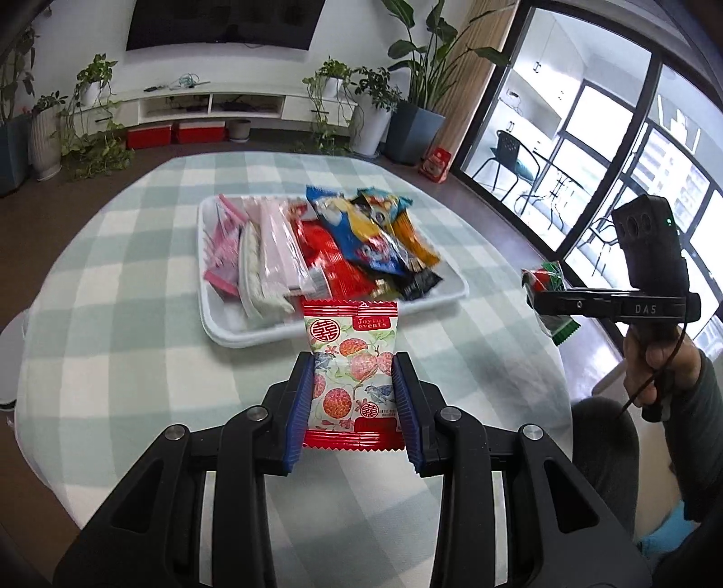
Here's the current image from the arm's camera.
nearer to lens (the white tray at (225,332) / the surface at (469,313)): white tray at (225,332)
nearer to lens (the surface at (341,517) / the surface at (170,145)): surface at (341,517)
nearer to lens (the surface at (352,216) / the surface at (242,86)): surface at (352,216)
